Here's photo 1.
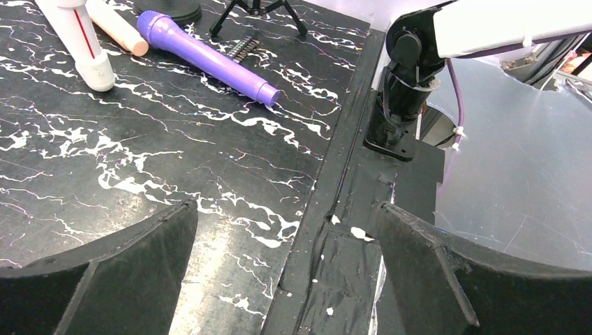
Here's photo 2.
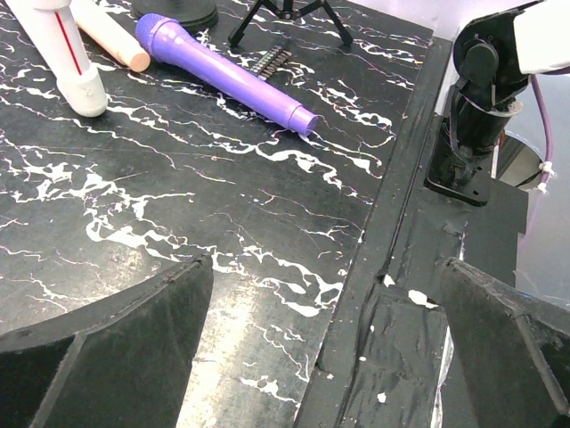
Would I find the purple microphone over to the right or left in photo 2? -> left
